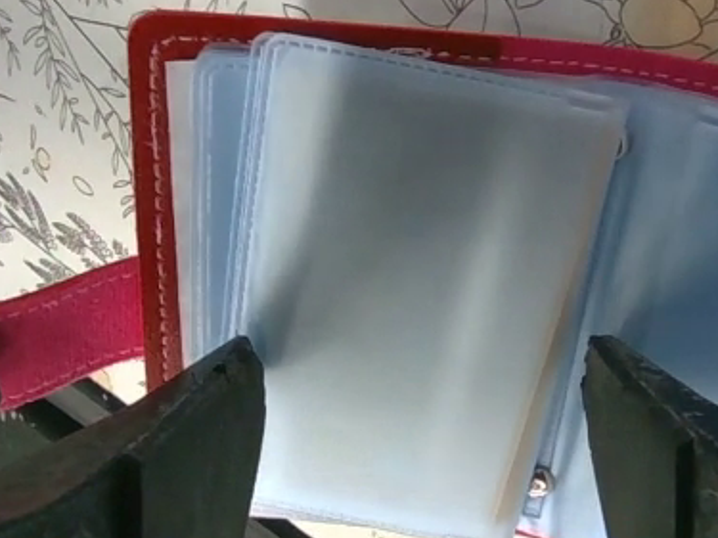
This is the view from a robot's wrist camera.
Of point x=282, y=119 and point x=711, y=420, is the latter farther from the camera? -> no
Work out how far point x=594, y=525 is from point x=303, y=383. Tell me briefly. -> Somewhere around 5.8 centimetres.
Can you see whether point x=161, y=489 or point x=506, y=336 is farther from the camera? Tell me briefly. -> I think point x=506, y=336.
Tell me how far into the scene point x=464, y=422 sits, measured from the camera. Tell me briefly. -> 13.9 centimetres, roughly.
